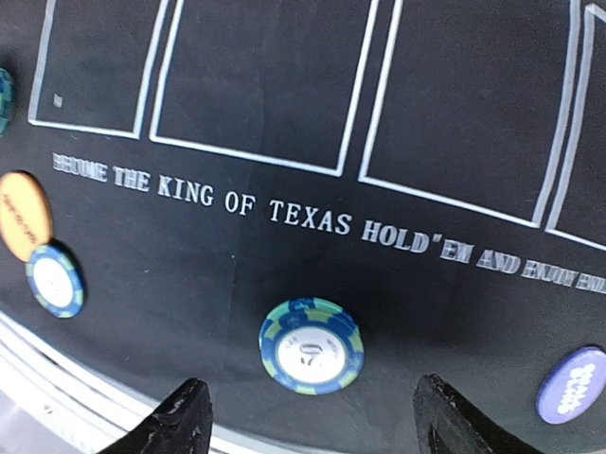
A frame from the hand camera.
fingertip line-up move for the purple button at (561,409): Right 133 mm and down 49 mm
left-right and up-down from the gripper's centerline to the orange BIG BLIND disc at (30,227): Left 141 mm and up 38 mm
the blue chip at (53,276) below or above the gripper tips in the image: Above
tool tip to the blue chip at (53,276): 134 mm
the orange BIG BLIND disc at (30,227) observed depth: 121 mm
